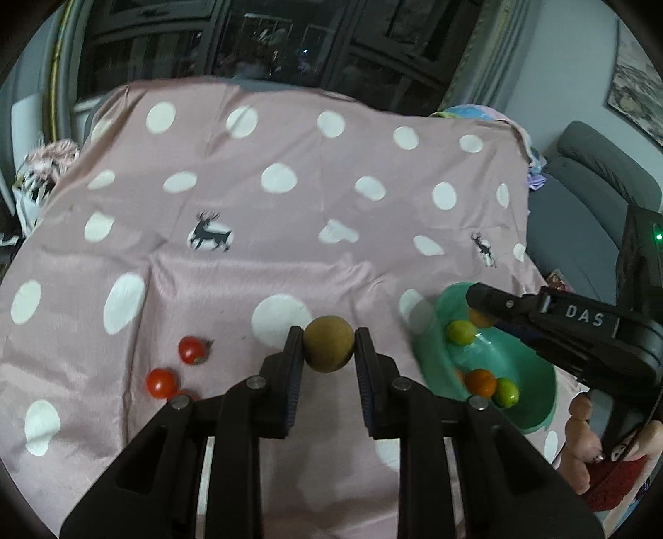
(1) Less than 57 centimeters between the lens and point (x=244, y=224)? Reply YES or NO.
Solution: YES.
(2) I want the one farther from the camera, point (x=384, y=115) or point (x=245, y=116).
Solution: Point (x=384, y=115).
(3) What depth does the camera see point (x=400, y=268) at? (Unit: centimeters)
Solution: About 39.1 centimeters.
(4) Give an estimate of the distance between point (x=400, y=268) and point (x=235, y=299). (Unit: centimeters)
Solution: About 24.9 centimeters.
